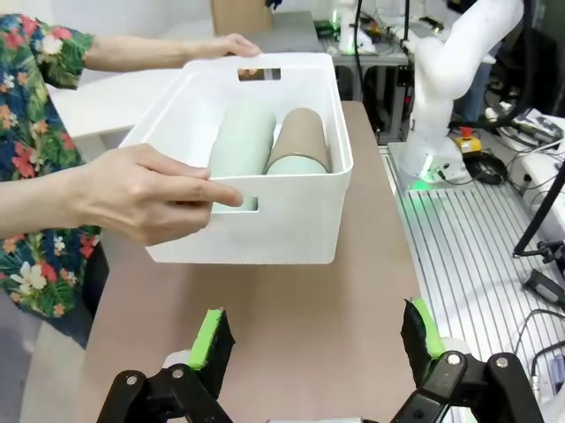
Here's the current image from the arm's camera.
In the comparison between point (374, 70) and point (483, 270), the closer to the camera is point (483, 270).
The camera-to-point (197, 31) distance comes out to 2293 mm.
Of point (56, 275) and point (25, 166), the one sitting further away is point (56, 275).
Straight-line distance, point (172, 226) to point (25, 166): 423 mm.
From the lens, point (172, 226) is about 264 mm away.
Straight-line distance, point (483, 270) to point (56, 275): 998 mm.
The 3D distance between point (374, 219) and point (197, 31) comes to 2459 mm.
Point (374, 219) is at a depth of 640 mm.
